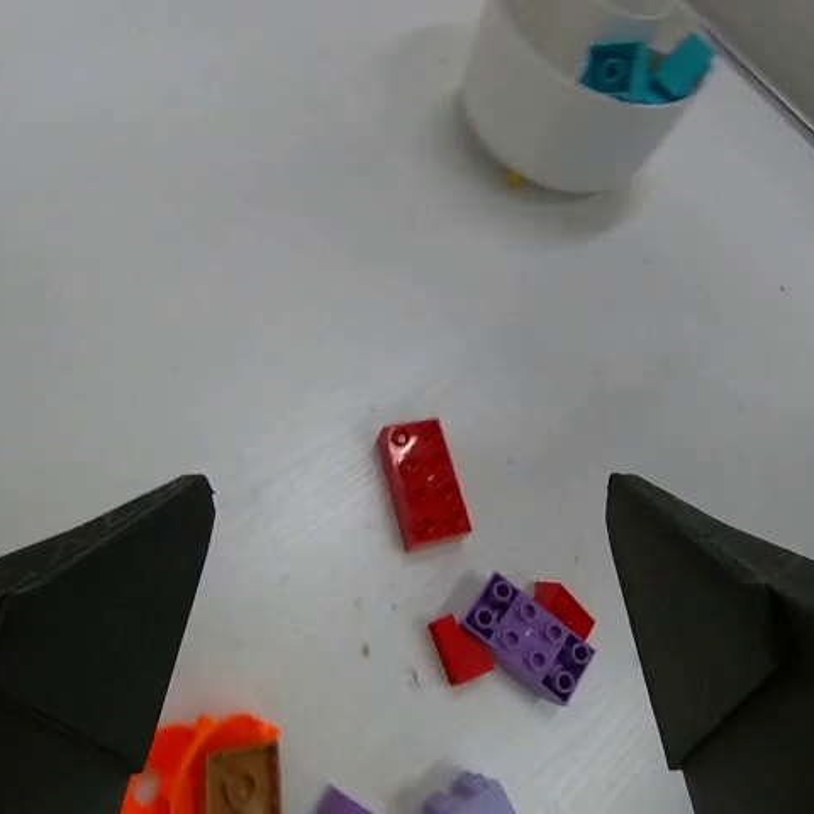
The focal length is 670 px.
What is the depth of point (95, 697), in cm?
10.0
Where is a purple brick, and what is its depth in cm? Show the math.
Location: (533, 645)
Opposite edges: (476, 600), (578, 682)
Size in the image = √((578 − 476)² + (682 − 600)²) = 131 px
True size ≈ 6.0 cm
Depth = focal length × true size ÷ size in the image = 670 × 6.0 ÷ 131 = 30.7 cm
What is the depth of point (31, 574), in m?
0.090
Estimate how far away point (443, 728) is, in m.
0.309
